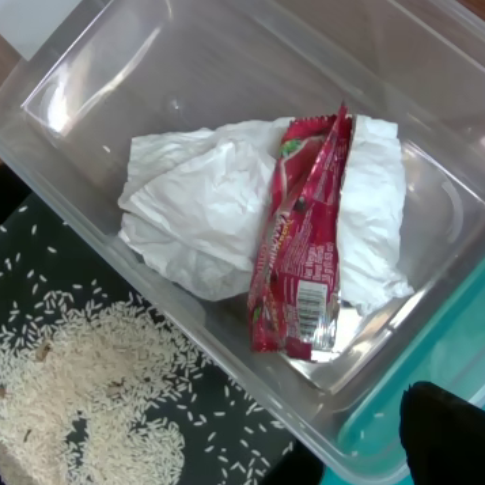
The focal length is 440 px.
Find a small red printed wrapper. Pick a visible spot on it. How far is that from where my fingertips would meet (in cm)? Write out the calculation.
Where the fingertips would meet: at (188, 399), depth ≈ 9.5 cm
Small red printed wrapper: at (295, 276), depth ≈ 24.0 cm
Ahead = object depth - fingertip depth = 24.0 - 9.5 = 14.5 cm
Right of the fingertips ≈ 5.6 cm
Down from the fingertips ≈ -1.6 cm
Straight-line distance = √(ahead² + right² + down²) = √(14.5² + 5.6² + (-1.6)²) = 15.6 cm
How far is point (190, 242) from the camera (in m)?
0.233
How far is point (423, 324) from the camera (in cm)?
26.9
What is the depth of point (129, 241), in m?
0.230
